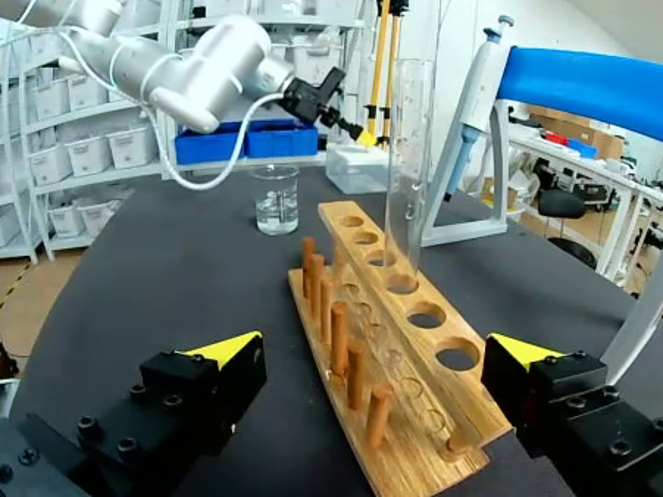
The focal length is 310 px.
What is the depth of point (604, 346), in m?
0.234
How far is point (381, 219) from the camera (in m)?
0.473
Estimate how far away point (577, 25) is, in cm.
276.0
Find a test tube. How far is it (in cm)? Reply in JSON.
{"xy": [415, 87], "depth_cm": 13.4}
